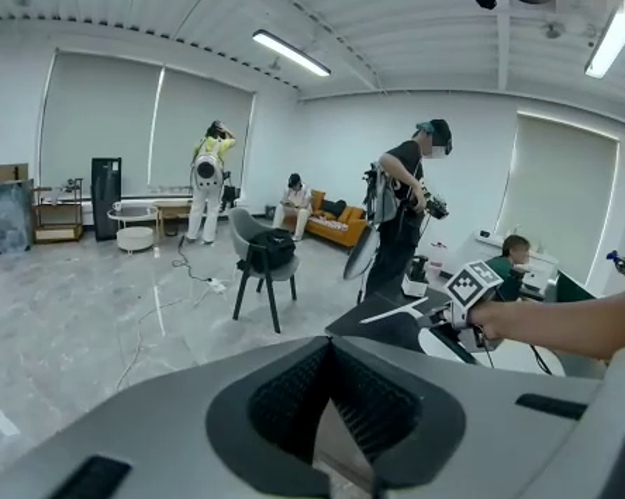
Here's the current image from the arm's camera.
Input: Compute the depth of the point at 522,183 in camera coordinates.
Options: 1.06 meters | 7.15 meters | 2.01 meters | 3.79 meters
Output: 2.01 meters
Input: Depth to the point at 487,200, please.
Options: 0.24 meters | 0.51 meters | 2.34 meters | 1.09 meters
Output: 2.34 meters
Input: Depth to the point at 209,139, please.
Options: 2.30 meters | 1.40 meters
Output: 2.30 meters
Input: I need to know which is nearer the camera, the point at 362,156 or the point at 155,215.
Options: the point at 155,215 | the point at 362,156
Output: the point at 155,215
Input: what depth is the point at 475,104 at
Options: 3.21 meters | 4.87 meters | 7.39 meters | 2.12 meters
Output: 2.12 meters
